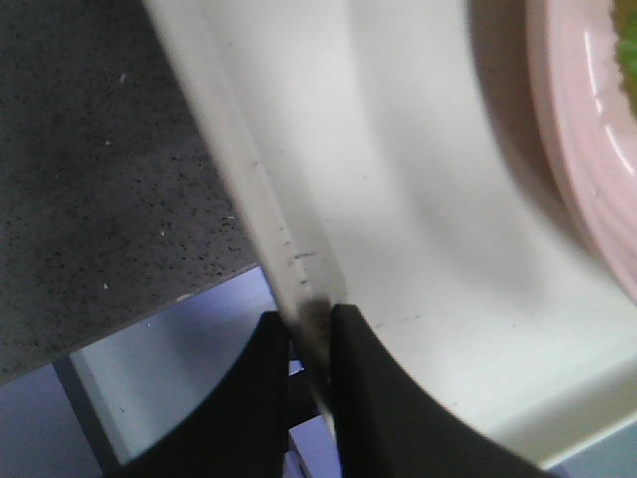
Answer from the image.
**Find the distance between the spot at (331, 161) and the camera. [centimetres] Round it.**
About 12 cm.

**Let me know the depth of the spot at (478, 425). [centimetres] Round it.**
About 14 cm.

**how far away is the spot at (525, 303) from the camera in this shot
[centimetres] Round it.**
About 14 cm.

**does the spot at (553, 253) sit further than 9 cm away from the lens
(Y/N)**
Y.

